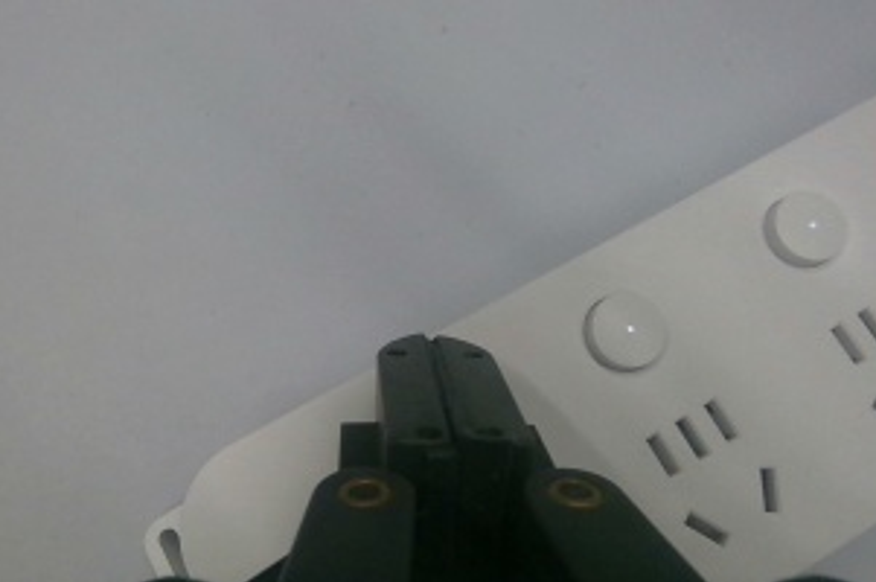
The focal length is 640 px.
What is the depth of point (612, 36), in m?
0.164
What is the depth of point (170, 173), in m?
0.152
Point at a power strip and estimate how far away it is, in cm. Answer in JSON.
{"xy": [740, 356], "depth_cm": 11.4}
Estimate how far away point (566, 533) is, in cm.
6.1
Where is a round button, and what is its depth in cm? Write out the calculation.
Pixel: (624, 327)
Edge pixels: (595, 303), (653, 360)
Apparent size = √((653 − 595)² + (360 − 303)²) = 81 px
Actual size ≈ 1.4 cm
Distance = focal length × actual size ÷ apparent size = 640 × 1.4 ÷ 81 = 11.1 cm
